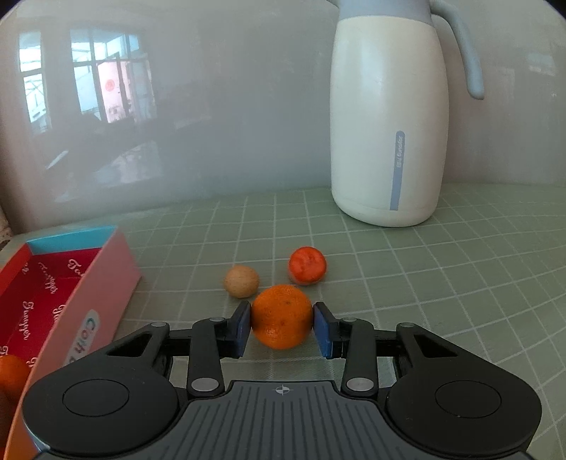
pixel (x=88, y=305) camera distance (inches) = 5.8
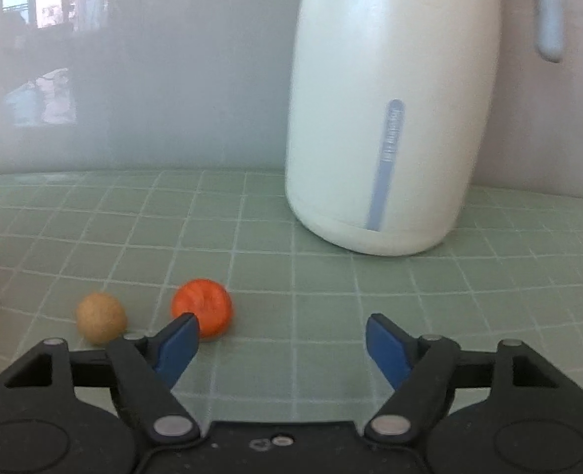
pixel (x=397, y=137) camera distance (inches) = 7.0
